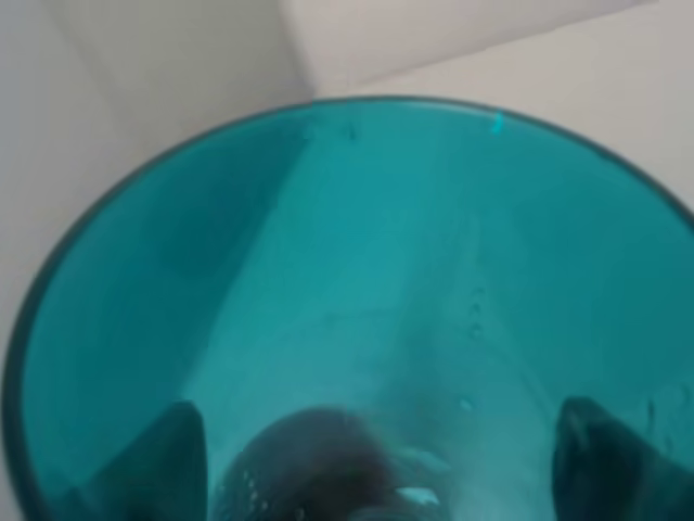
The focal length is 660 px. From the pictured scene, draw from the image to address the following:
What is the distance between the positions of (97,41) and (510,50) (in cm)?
38.0

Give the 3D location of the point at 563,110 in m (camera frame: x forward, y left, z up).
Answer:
(0.524, -0.172, 0.115)

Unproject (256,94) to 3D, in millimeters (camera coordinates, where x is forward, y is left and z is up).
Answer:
(729, 98, 178)

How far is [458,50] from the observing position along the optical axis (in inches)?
27.90

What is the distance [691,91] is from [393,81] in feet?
1.081

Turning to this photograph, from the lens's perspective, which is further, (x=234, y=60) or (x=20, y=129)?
(x=234, y=60)

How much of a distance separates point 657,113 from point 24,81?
463 mm

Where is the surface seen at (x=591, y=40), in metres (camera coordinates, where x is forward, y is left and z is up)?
(0.586, -0.216, 0.190)

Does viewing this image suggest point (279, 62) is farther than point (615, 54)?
Yes

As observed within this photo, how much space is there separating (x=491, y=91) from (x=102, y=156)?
0.346 meters

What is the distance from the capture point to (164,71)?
619 mm

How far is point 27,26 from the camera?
506mm

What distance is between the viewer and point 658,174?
423mm

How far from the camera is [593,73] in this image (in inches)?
21.41

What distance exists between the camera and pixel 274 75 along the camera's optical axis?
757 millimetres

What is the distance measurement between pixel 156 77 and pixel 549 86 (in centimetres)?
35.0

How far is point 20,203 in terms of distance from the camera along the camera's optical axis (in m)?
0.493

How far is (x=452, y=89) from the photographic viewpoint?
641 millimetres

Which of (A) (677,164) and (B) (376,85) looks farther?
(B) (376,85)

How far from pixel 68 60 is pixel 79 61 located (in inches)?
0.41

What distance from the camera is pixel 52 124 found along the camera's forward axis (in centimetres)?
52.0
